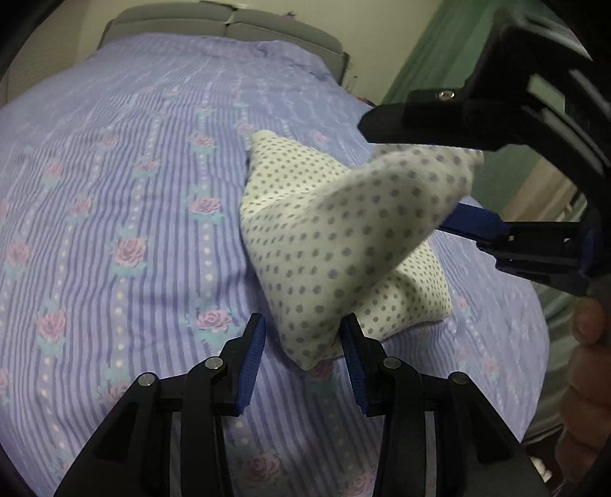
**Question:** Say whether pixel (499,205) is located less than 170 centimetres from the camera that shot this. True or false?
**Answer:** True

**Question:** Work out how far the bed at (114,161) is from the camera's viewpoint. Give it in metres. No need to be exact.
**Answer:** Maybe 0.14 metres.

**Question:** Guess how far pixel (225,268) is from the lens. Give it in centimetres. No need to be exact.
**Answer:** The depth is 13 centimetres.

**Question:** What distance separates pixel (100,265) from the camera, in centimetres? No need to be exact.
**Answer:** It's 10 centimetres away.

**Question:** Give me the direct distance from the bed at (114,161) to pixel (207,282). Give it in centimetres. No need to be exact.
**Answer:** roughly 14 centimetres

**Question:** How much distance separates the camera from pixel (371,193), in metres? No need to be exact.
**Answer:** About 0.09 metres.

